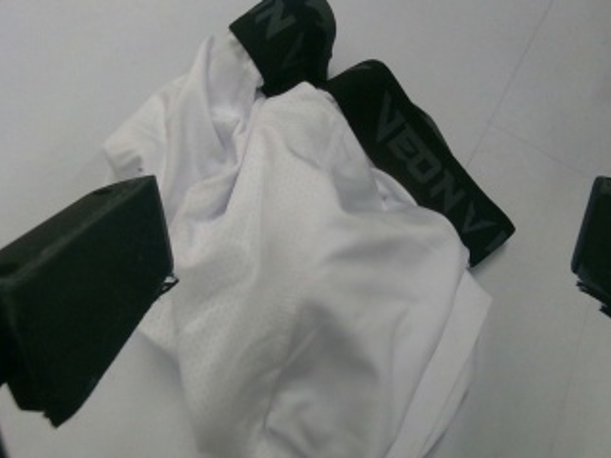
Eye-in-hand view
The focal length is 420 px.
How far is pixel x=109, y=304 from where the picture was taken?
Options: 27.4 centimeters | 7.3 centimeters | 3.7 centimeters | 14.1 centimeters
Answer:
7.3 centimeters
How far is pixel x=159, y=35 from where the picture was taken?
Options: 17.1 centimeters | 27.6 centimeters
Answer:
27.6 centimeters
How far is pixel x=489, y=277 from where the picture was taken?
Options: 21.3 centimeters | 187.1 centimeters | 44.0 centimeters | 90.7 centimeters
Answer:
21.3 centimeters
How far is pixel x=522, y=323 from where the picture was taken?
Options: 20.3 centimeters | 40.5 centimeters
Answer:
20.3 centimeters
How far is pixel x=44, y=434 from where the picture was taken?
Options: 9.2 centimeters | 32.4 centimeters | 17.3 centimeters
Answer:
17.3 centimeters
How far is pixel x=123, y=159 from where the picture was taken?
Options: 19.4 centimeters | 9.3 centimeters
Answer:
19.4 centimeters
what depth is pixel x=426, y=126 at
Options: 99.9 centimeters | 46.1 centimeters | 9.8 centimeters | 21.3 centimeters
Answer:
21.3 centimeters
